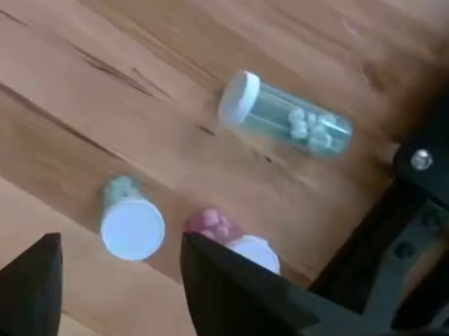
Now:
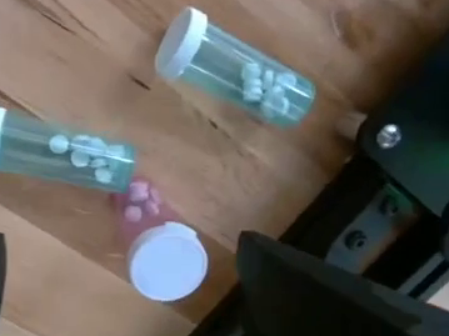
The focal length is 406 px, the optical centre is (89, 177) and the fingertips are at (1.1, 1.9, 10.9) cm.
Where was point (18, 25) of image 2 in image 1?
[109, 93]
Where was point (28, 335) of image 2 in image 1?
out of view
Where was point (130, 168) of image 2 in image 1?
[202, 199]
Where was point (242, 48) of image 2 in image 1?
[288, 98]
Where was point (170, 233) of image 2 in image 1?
[247, 242]
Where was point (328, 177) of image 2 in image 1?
[373, 198]
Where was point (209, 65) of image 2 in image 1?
[263, 113]
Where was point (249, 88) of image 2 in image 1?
[296, 128]
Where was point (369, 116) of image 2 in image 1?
[402, 145]
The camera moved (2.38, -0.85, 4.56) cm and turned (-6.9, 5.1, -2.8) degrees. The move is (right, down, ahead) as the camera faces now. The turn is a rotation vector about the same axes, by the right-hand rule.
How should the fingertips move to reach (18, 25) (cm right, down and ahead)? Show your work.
Same point in image 1: (109, 93)
Lens distortion: small
Corrected for the turn = (109, 93) rotated by (6.9, -5.1, 2.8) degrees = (78, 41)
Disparity in x = 78 − 18 = 60 px
Pixels from centre = 78 − 89 = -11 px
Depth = (focal length × move right − pixels from centre × move ahead) ÷ disparity = (406 × 2.38 − (-11) × 4.56) ÷ 60 = (966.28 − (-50.16)) ÷ 60 = 1016.44 ÷ 60 = 16.9 cm
Right of the camera = (x − centre x) × depth ÷ focal length = (18 − 89) × 16.9 ÷ 406 = -3.0 cm
Down from the camera = (y − centre y) × depth ÷ focal length = (25 − 177) × 16.9 ÷ 406 = -6.3 cm
Offset = (right, down, depth) − fingertips = (-3.0, -6.3, 16.9) − (1.1, 1.9, 10.9) = (-4.1, -8.2, 6.0) cm
Between the fingers? no
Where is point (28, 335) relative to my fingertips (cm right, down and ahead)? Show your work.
Same point in image 1: out of view, so can't triangulate
Depth ≈ 21.6 cm
Right of the camera = (x − centre x) × depth ÷ focal length = (28 − 89) × 21.6 ÷ 406 = -3.2 cm
Down from the camera = (y − centre y) × depth ÷ focal length = (335 − 177) × 21.6 ÷ 406 = 8.4 cm
Offset = (right, down, depth) − fingertips = (-3.2, 8.4, 21.6) − (1.1, 1.9, 10.9) = (-4.3, 6.5, 10.7) cm
Between the fingers? no
